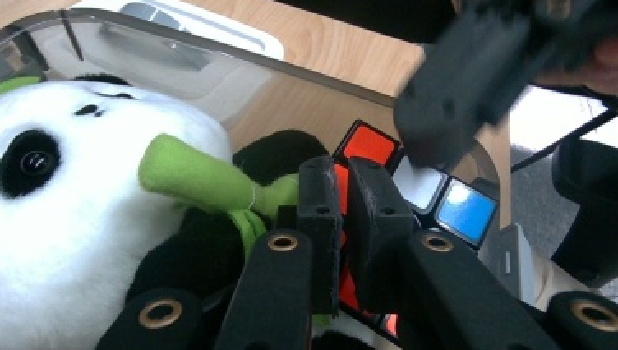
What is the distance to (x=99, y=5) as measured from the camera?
0.404m

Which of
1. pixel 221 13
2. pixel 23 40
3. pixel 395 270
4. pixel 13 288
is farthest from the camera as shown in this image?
pixel 221 13

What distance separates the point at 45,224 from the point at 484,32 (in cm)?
14.2

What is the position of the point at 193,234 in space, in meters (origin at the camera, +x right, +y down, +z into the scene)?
(-0.034, 0.018, 0.106)

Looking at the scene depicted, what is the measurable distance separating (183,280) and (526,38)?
0.357ft

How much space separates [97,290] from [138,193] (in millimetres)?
34

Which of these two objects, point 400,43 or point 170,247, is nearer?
point 170,247

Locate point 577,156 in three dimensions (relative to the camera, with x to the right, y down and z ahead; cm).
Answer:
(24.5, -1.6, 32.4)

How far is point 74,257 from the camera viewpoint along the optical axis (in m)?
0.113

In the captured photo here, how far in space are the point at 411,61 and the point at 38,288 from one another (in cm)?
41.4

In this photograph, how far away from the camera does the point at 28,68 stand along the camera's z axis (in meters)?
0.181

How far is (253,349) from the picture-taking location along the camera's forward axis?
49mm

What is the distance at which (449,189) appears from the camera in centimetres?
10.7

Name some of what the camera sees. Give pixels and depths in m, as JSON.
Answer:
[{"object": "colour-tiled puzzle cube", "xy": [416, 183], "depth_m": 0.106}, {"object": "green stalk", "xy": [196, 176], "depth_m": 0.102}, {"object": "plush panda", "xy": [63, 225], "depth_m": 0.115}]

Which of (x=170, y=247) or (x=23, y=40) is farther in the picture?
(x=23, y=40)

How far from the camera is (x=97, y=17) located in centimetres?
19.4

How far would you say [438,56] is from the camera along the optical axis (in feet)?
0.304

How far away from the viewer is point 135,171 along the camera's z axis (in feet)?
0.426
